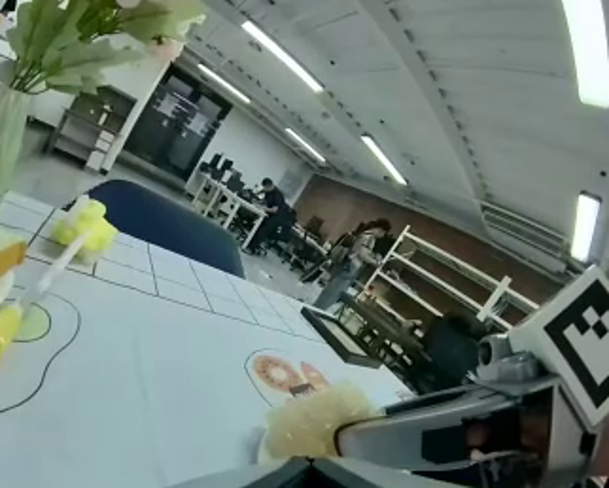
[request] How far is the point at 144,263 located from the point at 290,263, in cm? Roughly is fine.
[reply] 450 cm.
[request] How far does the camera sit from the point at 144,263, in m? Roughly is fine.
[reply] 0.33 m.
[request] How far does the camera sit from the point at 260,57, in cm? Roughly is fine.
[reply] 410 cm.
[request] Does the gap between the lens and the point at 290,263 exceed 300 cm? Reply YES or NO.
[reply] YES.
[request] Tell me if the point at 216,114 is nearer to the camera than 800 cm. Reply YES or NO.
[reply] YES.
